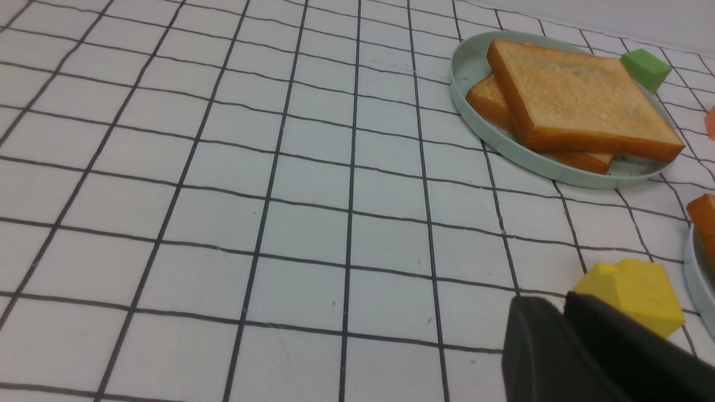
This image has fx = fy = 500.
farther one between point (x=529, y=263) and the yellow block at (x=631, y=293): point (x=529, y=263)
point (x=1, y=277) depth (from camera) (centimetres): 21.2
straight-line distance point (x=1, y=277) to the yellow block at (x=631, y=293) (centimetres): 28.2
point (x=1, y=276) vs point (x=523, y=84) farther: point (x=523, y=84)
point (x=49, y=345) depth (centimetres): 19.8
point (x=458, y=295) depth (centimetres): 26.2
